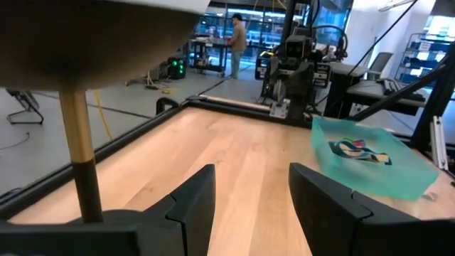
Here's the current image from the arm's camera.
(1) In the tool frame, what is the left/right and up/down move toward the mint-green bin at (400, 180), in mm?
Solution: You'd move 293 mm right and 167 mm down.
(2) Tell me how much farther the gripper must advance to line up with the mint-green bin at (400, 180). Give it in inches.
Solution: 10.0 in from the fingertips.
